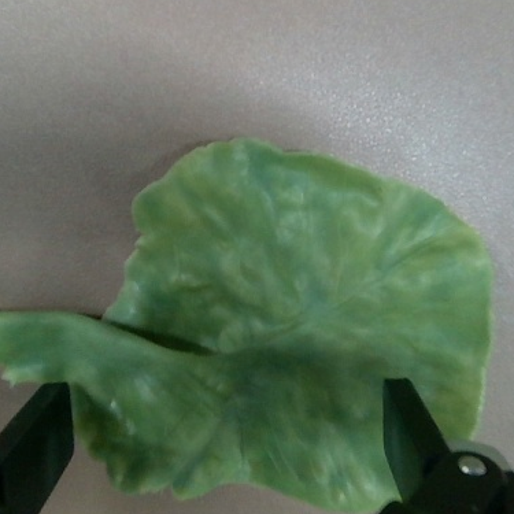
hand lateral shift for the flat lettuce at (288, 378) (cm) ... 2 right
